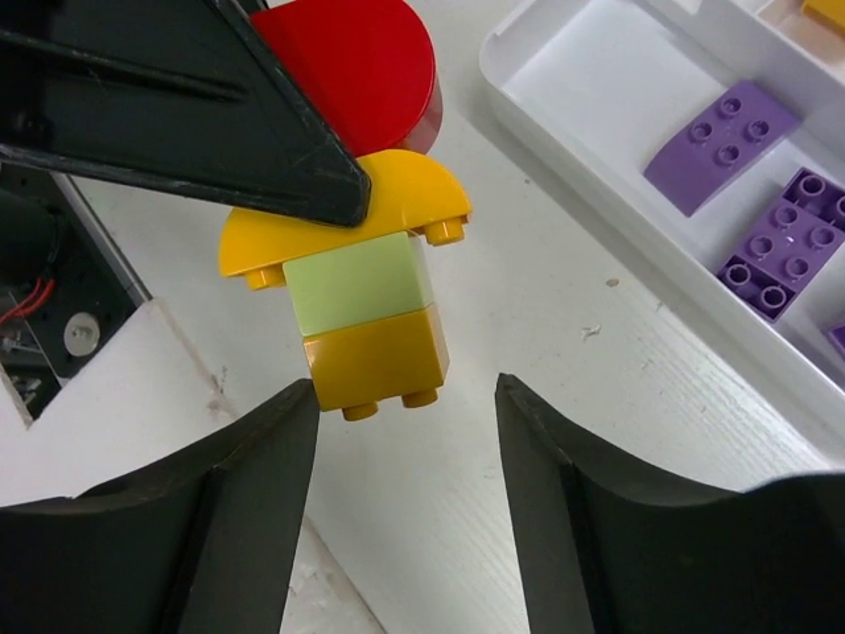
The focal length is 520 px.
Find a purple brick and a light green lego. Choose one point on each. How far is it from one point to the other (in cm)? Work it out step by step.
Purple brick: pixel (743, 124), depth ≈ 23.0 cm
Light green lego: pixel (371, 280), depth ≈ 12.4 cm
Difference in the image plane ≈ 17.3 cm
Depth difference = 23.0 - 12.4 = 10.6 cm
Straight-line distance = √(difference in the image plane² + depth difference²) = √(17.3² + 10.6²) = 20.3 cm
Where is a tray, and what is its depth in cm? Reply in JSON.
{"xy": [597, 79], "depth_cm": 27.3}
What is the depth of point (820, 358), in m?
0.226
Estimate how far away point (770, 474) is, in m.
0.229
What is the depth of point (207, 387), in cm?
31.9
